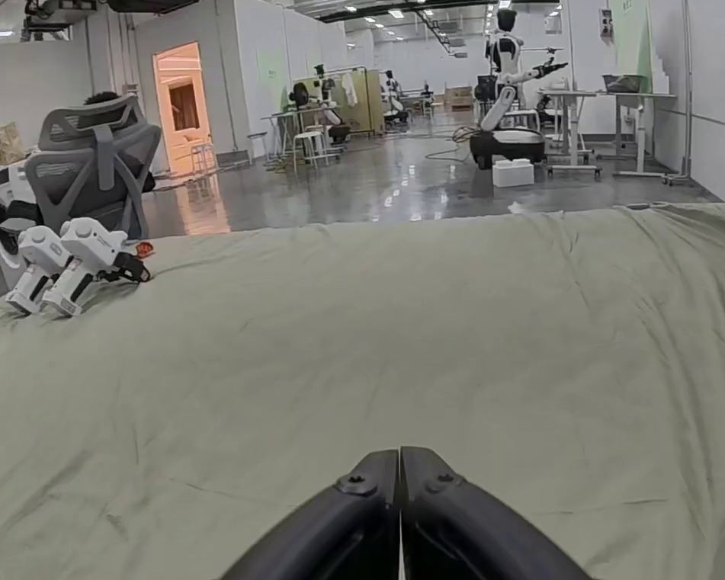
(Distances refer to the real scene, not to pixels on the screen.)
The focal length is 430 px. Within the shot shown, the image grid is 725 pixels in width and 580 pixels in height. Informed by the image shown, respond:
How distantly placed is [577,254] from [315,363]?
18.70 inches

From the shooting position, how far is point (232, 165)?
6406mm

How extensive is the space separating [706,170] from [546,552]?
331.5 cm

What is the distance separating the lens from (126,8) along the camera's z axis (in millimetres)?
5436

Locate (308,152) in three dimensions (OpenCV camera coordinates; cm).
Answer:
(-73.6, -180.1, 549.2)

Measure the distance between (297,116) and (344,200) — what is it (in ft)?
9.548

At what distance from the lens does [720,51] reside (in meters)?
1.737

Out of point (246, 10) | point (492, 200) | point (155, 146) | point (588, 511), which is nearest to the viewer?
point (588, 511)

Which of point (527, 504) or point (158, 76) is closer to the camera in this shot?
point (527, 504)

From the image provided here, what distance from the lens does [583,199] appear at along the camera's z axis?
2647 millimetres

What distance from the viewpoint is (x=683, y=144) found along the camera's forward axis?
8.650ft

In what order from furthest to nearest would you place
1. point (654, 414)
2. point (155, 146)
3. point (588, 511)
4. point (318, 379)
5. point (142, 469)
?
1. point (155, 146)
2. point (318, 379)
3. point (142, 469)
4. point (654, 414)
5. point (588, 511)

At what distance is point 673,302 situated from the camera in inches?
18.93

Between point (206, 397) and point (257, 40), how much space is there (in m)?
7.155

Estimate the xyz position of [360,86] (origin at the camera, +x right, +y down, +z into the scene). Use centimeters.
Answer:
(-7.6, -323.6, 641.7)

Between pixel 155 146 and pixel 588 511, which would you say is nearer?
pixel 588 511

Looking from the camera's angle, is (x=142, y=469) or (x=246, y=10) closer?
(x=142, y=469)

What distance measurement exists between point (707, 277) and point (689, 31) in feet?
9.860

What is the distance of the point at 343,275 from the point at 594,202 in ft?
8.147

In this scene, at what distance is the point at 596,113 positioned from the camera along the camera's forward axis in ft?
14.408

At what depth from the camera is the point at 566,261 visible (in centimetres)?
66.3

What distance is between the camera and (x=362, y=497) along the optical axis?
0.264 ft

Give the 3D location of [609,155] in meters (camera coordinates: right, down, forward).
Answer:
(2.516, -1.368, 3.805)
